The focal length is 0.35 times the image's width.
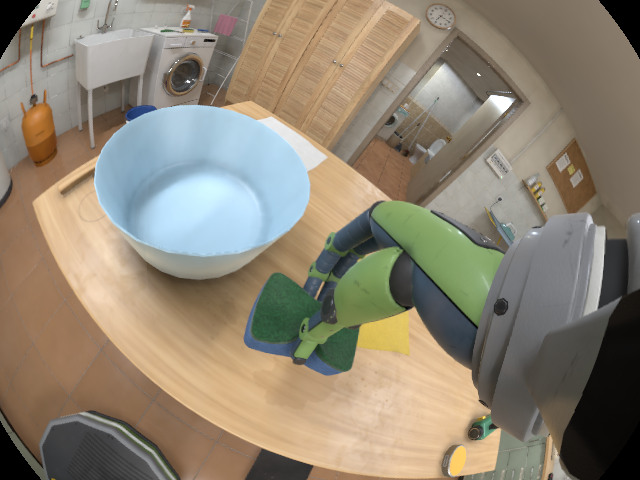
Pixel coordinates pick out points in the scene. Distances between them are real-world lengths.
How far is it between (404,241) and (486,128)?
8.962ft

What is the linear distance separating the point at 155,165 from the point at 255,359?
35.8 cm

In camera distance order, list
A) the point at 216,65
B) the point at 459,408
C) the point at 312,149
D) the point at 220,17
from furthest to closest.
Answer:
the point at 216,65 → the point at 220,17 → the point at 312,149 → the point at 459,408

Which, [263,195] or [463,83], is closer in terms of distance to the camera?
[263,195]

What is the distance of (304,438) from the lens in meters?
0.211

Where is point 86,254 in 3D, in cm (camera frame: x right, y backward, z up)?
(-33.1, -18.8, -2.1)

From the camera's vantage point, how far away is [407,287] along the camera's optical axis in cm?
7.4

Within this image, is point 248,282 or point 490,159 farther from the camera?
point 490,159

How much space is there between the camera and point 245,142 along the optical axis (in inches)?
14.58

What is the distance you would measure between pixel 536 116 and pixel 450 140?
1.423m

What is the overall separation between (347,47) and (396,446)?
232.6 cm

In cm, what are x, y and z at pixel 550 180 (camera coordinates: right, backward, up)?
(269.5, -150.8, 69.6)

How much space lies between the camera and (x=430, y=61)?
146.3 cm

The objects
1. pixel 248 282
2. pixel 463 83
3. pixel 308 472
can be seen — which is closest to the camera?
pixel 248 282

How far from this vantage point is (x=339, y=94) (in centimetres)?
172.2

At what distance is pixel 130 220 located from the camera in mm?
247

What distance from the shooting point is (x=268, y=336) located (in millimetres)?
148

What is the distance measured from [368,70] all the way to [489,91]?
2650 millimetres

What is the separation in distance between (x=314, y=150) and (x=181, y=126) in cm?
40.5

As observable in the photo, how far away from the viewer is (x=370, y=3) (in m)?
1.054

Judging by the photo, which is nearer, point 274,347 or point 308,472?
point 274,347

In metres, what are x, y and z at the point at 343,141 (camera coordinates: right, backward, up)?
(0.272, -2.380, 1.138)

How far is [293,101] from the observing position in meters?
1.896
